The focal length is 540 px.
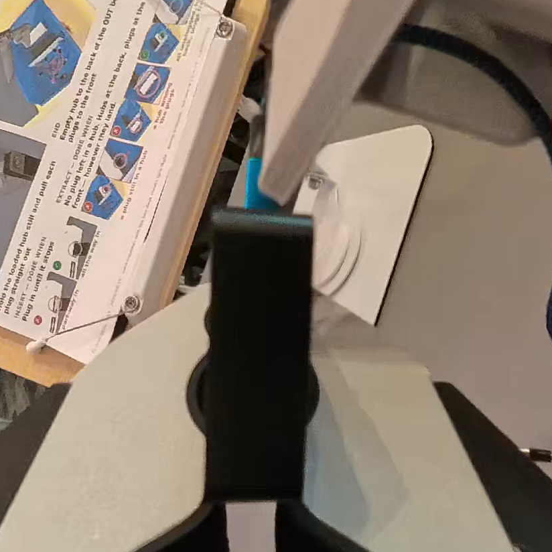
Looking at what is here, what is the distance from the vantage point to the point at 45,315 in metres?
0.375

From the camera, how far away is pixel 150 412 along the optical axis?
0.277 ft

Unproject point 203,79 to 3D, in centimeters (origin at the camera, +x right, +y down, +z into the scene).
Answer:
(-4.8, -12.4, 36.5)

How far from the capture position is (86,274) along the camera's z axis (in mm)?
374

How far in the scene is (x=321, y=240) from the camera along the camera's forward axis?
1.627 feet

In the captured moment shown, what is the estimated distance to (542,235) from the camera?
0.332 m

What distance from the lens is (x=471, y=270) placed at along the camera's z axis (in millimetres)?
364

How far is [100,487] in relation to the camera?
0.071 metres

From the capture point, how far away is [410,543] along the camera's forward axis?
6.5 cm

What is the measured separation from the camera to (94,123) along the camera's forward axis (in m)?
0.396
